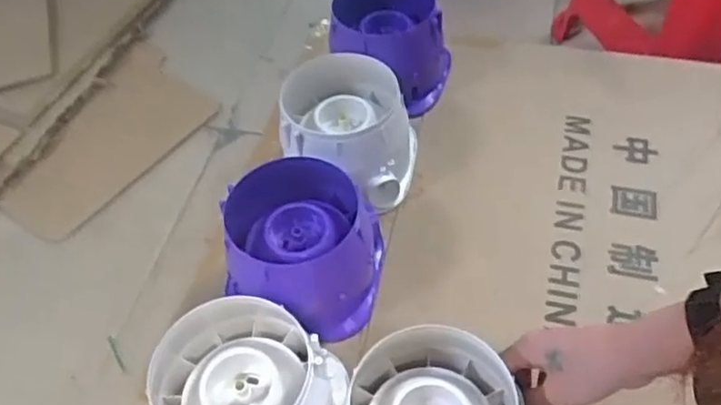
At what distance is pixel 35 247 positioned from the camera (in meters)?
1.002

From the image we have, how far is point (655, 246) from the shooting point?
61.3 centimetres

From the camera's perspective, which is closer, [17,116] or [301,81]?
[301,81]

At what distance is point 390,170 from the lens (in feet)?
2.127

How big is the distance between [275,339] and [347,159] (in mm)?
177

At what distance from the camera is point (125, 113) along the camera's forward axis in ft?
3.766

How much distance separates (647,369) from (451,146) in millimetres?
418

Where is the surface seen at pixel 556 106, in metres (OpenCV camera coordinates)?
(0.235, -0.116, 0.785)

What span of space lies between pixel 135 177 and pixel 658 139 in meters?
0.780

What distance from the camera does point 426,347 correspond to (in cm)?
51.4

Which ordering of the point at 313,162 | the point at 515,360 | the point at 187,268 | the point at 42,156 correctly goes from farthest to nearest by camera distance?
the point at 42,156, the point at 187,268, the point at 313,162, the point at 515,360

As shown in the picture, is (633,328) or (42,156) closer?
(633,328)

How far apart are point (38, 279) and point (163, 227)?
0.185 m

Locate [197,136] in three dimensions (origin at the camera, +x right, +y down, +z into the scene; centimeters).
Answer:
(-27.1, -11.0, 110.9)

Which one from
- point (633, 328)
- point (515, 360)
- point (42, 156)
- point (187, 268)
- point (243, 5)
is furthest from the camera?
point (243, 5)

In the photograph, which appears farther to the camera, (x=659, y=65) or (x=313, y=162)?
(x=659, y=65)

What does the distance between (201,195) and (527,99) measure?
513mm

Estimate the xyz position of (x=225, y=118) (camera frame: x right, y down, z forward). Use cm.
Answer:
(-23.1, -14.4, 114.4)

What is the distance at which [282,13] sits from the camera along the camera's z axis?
1.541 m

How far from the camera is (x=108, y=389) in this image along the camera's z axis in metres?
0.831

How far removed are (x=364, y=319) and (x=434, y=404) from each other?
124mm

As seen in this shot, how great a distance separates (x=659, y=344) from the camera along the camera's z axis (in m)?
0.410

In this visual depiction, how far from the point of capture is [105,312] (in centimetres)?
91.4
